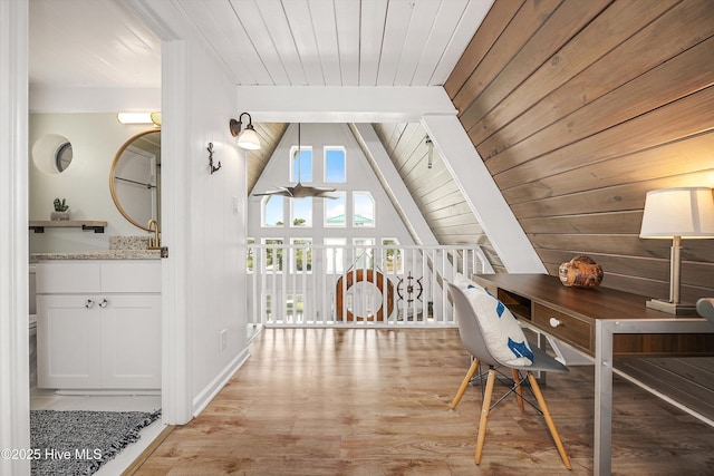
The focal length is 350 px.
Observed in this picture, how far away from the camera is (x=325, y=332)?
3389mm

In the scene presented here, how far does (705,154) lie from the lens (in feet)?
3.92

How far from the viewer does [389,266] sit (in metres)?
7.33

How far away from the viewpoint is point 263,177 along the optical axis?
689 centimetres

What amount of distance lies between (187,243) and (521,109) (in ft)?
6.10

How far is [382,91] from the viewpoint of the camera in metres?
2.56

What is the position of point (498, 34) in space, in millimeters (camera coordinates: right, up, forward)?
(672, 971, 1655)

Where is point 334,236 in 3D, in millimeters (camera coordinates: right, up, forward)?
(-470, 23, 7145)

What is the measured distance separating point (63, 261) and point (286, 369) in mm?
1507

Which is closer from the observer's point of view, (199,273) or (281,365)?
(199,273)

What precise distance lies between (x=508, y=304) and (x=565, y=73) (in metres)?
1.25

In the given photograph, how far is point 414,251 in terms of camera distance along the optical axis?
3537 millimetres

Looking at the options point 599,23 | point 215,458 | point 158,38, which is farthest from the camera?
point 158,38

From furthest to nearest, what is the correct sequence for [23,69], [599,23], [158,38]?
[158,38] → [599,23] → [23,69]

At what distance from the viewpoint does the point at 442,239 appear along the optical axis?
5086mm

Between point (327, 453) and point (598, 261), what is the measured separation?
1791 millimetres

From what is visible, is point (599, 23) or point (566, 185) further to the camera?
point (566, 185)

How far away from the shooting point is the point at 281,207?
23.6 ft

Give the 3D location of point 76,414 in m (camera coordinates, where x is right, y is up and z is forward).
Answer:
(-1.46, -0.92, 1.81)

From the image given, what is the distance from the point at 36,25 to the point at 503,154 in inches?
106

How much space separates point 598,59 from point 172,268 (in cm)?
204

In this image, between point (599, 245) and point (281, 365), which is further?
point (281, 365)

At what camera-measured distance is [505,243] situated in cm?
262
